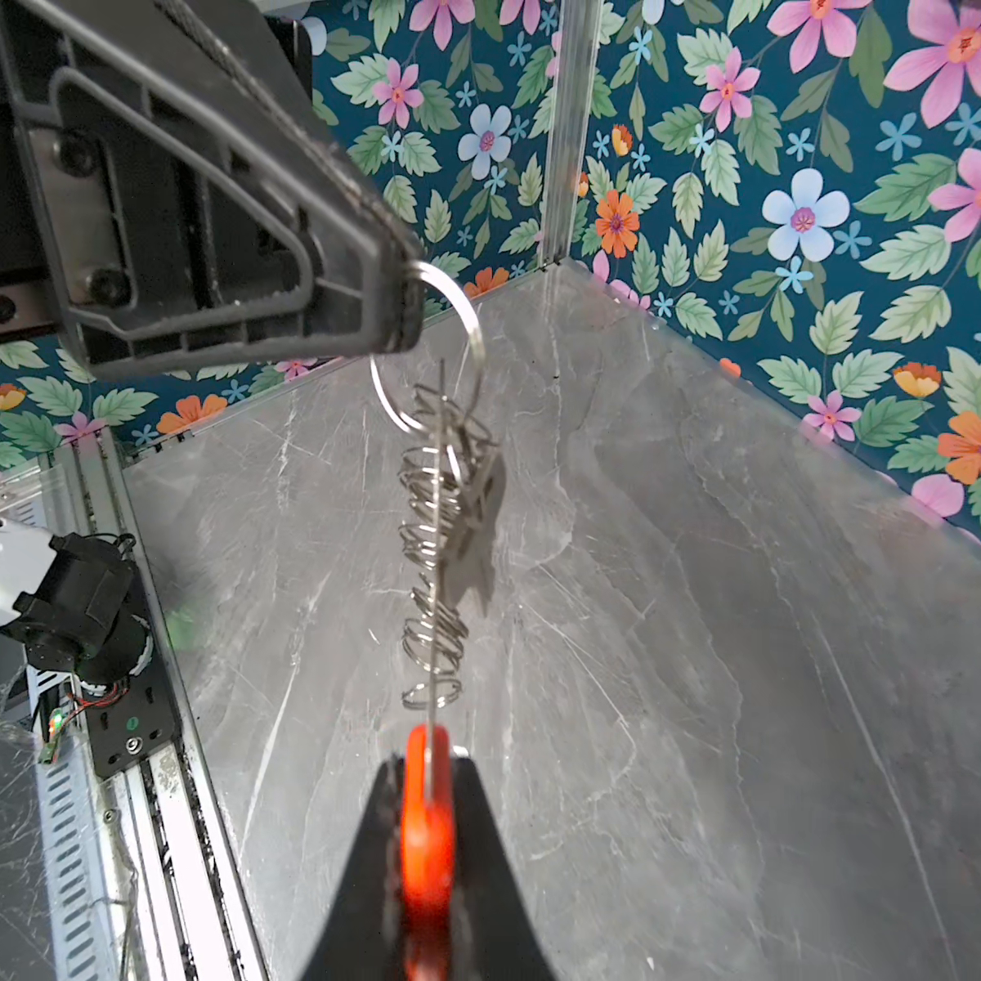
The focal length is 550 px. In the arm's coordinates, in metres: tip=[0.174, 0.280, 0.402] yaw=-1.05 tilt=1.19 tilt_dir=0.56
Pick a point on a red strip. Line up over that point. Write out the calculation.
Red strip: pixel (423, 827)
Where the gripper would land: (465, 943)
Gap right in the picture ≈ 0.003 m
Gap up in the picture ≈ -0.010 m (measured parallel to the ground, though from here the point appears above the landing spot)
Picture right, in the arm's axes = (cos(yaw), sin(yaw)) = (cos(-1.05), sin(-1.05)) = (0.498, -0.867)
Picture up, in the arm's axes = (-sin(yaw), cos(yaw)) = (0.867, 0.498)
Move = gap right × picture right + gap up × picture up = 0.003 × (0.498, -0.867) + (-0.010) × (0.867, 0.498) = (-0.007, -0.008) m
Target = tip + move = (0.174, 0.280) + (-0.007, -0.008) = (0.167, 0.272) m
Length of the move = √((-0.007)² + (-0.008)²) = 0.011 m
Lined up before the move (within 0.02 m)? 0.011 < 0.02, so yes
